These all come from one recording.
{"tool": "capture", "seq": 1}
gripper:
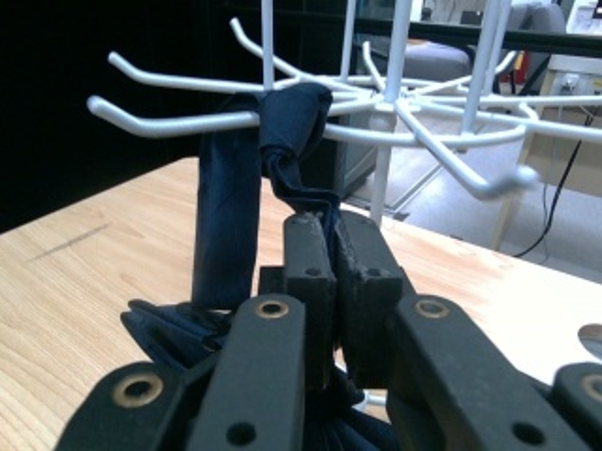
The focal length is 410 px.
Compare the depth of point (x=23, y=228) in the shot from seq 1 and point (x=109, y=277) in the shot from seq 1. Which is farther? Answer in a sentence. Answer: When point (x=23, y=228) in the shot from seq 1 and point (x=109, y=277) in the shot from seq 1 are compared by camera distance, the farther is point (x=23, y=228) in the shot from seq 1.
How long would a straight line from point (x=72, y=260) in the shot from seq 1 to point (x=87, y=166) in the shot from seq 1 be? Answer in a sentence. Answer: The direct distance between point (x=72, y=260) in the shot from seq 1 and point (x=87, y=166) in the shot from seq 1 works out to 87 cm.
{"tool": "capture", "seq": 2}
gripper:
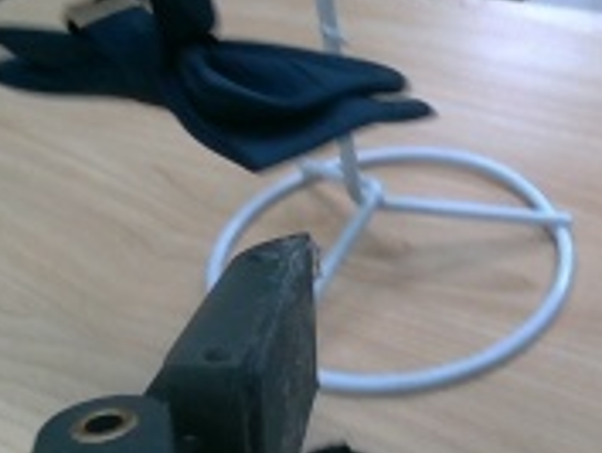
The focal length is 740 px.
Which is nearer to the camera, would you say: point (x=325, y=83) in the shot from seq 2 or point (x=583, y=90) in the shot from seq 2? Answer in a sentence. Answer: Between point (x=325, y=83) in the shot from seq 2 and point (x=583, y=90) in the shot from seq 2, the lens is nearest to point (x=325, y=83) in the shot from seq 2.
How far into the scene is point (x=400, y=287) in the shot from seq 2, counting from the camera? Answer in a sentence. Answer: Along the camera's viewing axis, point (x=400, y=287) in the shot from seq 2 is 27 cm out.
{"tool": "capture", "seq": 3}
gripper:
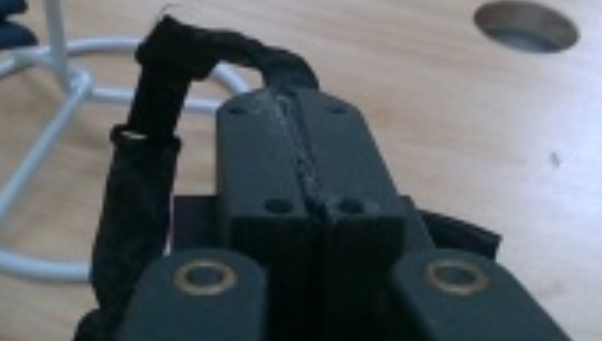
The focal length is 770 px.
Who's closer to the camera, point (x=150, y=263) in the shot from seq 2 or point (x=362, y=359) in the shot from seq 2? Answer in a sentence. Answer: In the comparison between point (x=150, y=263) in the shot from seq 2 and point (x=362, y=359) in the shot from seq 2, the closer to the camera is point (x=362, y=359) in the shot from seq 2.
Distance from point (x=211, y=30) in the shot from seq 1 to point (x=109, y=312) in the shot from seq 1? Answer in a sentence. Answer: The direct distance between point (x=109, y=312) in the shot from seq 1 and point (x=211, y=30) in the shot from seq 1 works out to 117 cm.
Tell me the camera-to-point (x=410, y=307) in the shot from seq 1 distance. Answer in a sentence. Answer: The distance from the camera to point (x=410, y=307) in the shot from seq 1 is 7 cm.
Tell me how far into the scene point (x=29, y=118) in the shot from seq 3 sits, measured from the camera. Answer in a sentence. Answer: The camera is separated from point (x=29, y=118) in the shot from seq 3 by 30 cm.
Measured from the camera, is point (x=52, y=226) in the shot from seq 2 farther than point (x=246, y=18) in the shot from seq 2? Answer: No.
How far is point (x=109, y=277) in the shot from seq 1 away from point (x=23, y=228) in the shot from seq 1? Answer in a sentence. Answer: Point (x=109, y=277) in the shot from seq 1 and point (x=23, y=228) in the shot from seq 1 are 15 cm apart.
